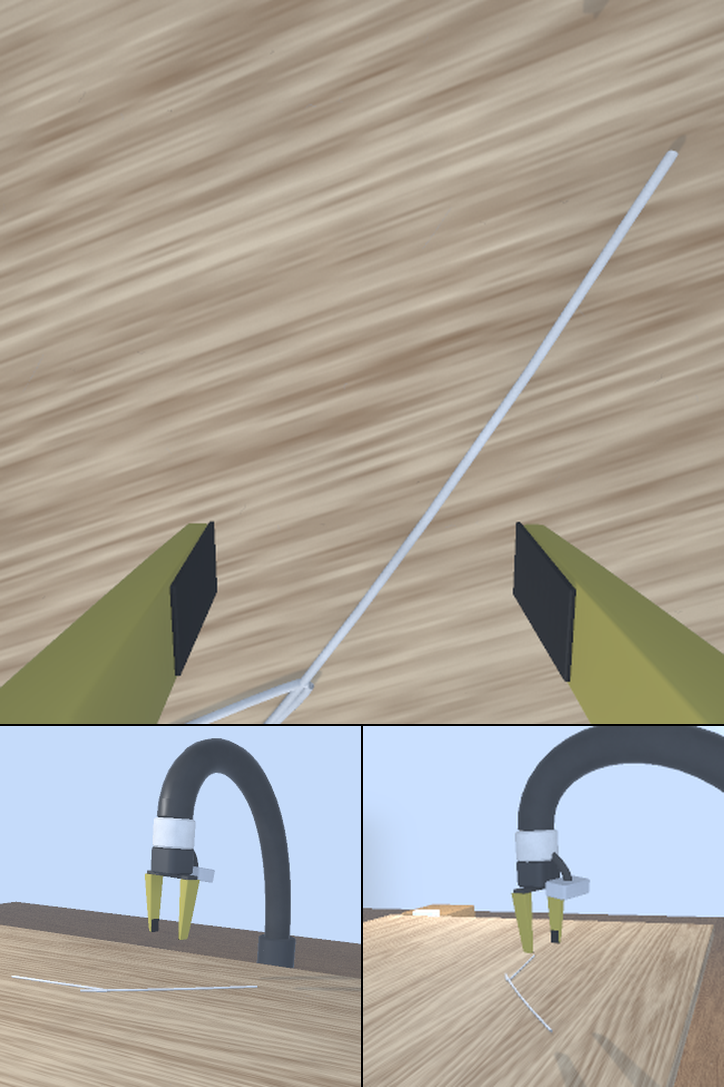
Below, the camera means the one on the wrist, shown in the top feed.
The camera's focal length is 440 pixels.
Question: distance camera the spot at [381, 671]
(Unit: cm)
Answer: Roughly 19.8 centimeters.

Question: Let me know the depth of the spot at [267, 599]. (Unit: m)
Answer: About 0.193 meters.

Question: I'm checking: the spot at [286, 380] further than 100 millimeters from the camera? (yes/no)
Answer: Yes.

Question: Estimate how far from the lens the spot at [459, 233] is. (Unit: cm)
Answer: Around 17.4 centimeters.

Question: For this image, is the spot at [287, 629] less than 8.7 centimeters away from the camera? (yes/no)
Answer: No.

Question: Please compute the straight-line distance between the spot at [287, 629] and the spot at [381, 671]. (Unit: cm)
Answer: About 4.7 centimeters.

